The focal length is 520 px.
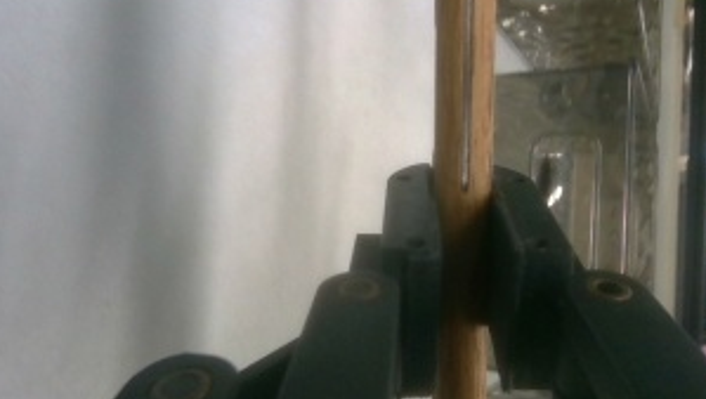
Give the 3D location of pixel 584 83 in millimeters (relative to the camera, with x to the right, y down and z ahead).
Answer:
(109, -54, 228)

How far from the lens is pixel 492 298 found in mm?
83

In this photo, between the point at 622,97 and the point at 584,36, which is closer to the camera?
the point at 622,97

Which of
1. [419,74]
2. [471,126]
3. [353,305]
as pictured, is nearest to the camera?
[353,305]

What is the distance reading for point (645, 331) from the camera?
0.187 ft

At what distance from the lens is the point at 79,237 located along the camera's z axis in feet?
0.33

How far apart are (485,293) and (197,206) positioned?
0.07 meters

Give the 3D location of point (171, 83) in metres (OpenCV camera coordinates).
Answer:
(-0.038, -0.025, 0.113)

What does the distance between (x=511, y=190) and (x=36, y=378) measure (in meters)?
0.09

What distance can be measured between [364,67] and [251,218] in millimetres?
70

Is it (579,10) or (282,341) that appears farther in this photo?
(579,10)

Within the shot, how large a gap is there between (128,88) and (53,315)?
44 millimetres

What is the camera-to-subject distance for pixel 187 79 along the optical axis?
11.6 cm

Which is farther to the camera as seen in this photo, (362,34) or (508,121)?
(508,121)

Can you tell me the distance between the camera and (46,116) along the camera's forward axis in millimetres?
93

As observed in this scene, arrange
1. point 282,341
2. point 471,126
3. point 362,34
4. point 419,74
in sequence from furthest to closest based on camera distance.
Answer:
1. point 419,74
2. point 362,34
3. point 282,341
4. point 471,126

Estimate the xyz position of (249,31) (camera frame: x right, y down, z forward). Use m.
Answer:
(-0.026, -0.042, 0.130)

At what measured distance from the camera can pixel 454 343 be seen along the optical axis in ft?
0.28

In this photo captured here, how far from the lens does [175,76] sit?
11.4cm

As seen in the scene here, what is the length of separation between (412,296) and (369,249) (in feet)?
0.05

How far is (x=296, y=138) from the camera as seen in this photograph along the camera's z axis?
0.481 ft

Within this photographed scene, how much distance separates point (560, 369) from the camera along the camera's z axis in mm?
70
